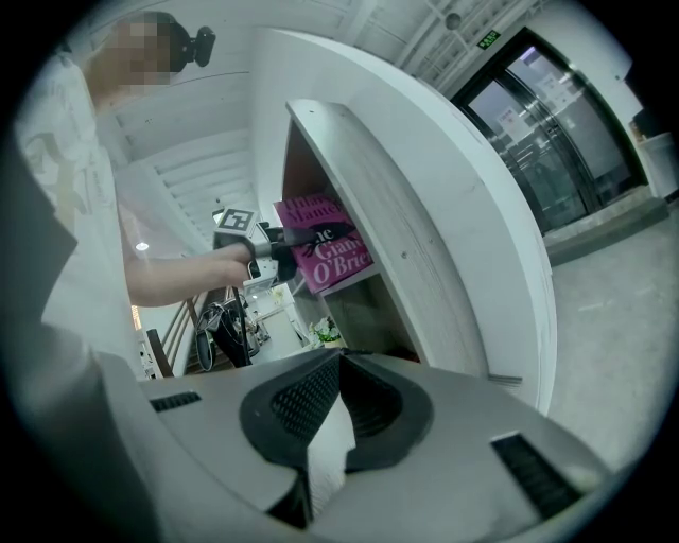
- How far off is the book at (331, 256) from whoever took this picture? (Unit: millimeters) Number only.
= 351
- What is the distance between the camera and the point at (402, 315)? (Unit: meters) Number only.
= 0.169
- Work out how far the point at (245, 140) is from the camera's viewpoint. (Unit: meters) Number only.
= 1.407
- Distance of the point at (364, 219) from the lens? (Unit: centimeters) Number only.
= 17.8
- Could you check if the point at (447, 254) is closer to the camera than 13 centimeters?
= no
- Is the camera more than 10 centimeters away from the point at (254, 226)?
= yes
